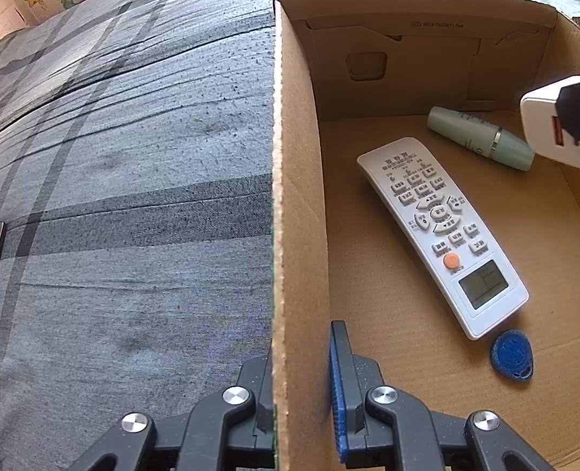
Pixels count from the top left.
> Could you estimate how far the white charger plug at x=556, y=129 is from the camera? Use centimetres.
I'd estimate 9.0 centimetres.
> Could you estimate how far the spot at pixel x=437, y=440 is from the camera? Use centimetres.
I'd estimate 5.9 centimetres.
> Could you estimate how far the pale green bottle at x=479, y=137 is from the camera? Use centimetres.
I'd estimate 20.7 centimetres.
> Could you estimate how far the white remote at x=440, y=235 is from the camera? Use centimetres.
I'd estimate 17.5 centimetres.
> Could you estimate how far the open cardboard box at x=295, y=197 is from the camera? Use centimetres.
I'd estimate 10.3 centimetres.
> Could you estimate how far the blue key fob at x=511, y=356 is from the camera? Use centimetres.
I'd estimate 14.6 centimetres.
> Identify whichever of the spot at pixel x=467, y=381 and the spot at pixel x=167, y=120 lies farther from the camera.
It's the spot at pixel x=167, y=120.
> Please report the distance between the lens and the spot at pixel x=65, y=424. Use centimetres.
About 17.2 centimetres from the camera.
